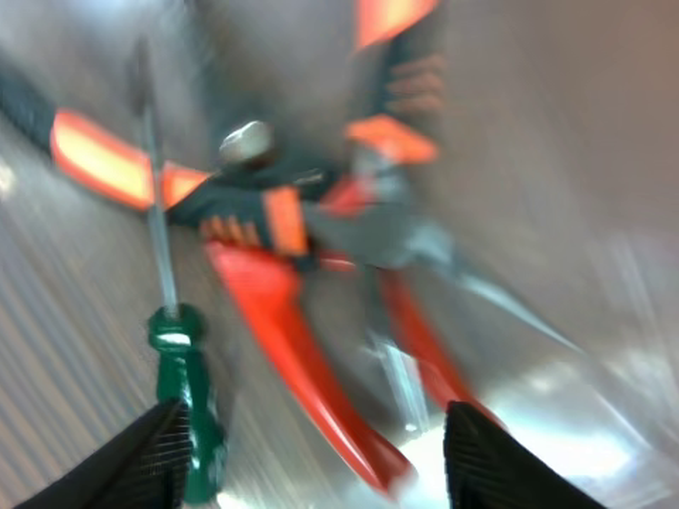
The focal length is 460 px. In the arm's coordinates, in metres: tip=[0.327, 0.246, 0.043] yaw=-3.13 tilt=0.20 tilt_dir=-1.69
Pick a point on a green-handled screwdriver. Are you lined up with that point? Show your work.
Green-handled screwdriver: pixel (208, 451)
Spot straight below the gripper: (312, 345)
Error right in the image ≈ -0.031 m
Error up in the image ≈ -0.035 m
Image right, in the arm's axes = (cos(yaw), sin(yaw)) = (cos(-3.13), sin(-3.13)) = (-1.000, -0.012)
Image up, in the arm's axes = (-sin(yaw), cos(yaw)) = (0.012, -1.000)
Move = error right · image right + error up · image up = -0.031 · (-1.000, -0.012) + (-0.035) · (0.012, -1.000) = (0.031, 0.035) m
New position = tip + move = (0.327, 0.246) + (0.031, 0.035) = (0.358, 0.281) m
Distance to move = √(0.031² + 0.035²) = 0.047 m
Lined up (within 0.02 m)? 0.047 ≥ 0.02, so no
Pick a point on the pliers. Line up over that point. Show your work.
Pliers: pixel (258, 217)
Spot straight below the gripper: (312, 345)
Error right in the image ≈ -0.014 m
Error up in the image ≈ 0.039 m
Image right, in the arm's axes = (cos(yaw), sin(yaw)) = (cos(-3.13), sin(-3.13)) = (-1.000, -0.012)
Image up, in the arm's axes = (-sin(yaw), cos(yaw)) = (0.012, -1.000)
Move = error right · image right + error up · image up = -0.014 · (-1.000, -0.012) + 0.039 · (0.012, -1.000) = (0.014, -0.039) m
New position = tip + move = (0.327, 0.246) + (0.014, -0.039) = (0.341, 0.207) m
Distance to move = √(0.014² + (-0.039)²) = 0.041 m
Lined up before moving (within 0.02 m)? 0.041 ≥ 0.02, so no
